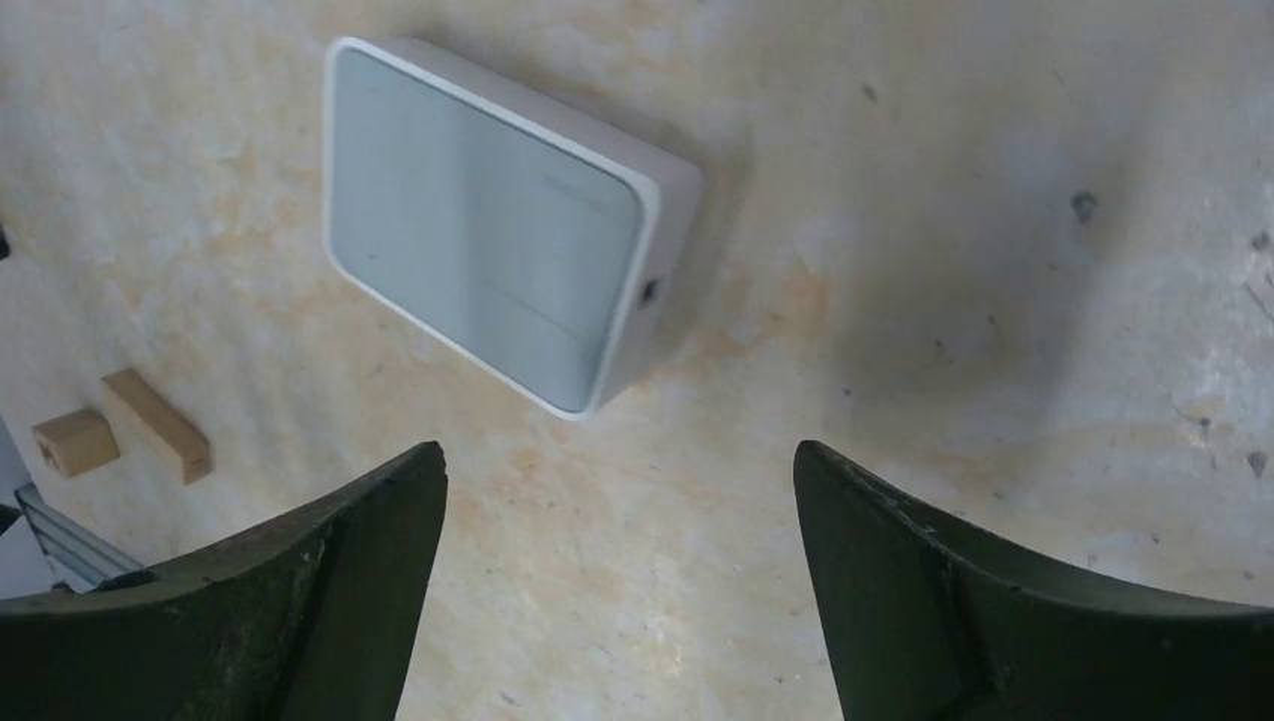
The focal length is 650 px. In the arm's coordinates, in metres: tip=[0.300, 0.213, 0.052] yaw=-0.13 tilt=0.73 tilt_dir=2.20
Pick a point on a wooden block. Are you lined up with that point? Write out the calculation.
Wooden block: at (175, 434)
Where the gripper would land if lowered vertically: (688, 402)
Error right in the picture ≈ -0.300 m
Error up in the picture ≈ -0.089 m
Picture right, in the arm's axes = (cos(yaw), sin(yaw)) = (cos(-0.13), sin(-0.13)) = (0.992, -0.130)
Picture up, in the arm's axes = (-sin(yaw), cos(yaw)) = (0.130, 0.992)
Move = error right * picture right + error up * picture up = -0.300 * (0.992, -0.130) + (-0.089) * (0.130, 0.992) = (-0.309, -0.049) m
Goal = tip + move = (0.300, 0.213) + (-0.309, -0.049) = (-0.009, 0.164) m
Length of the move = sqrt((-0.309)^2 + (-0.049)^2) = 0.313 m
Lined up (within 0.02 m)? 0.313 >= 0.02, so no
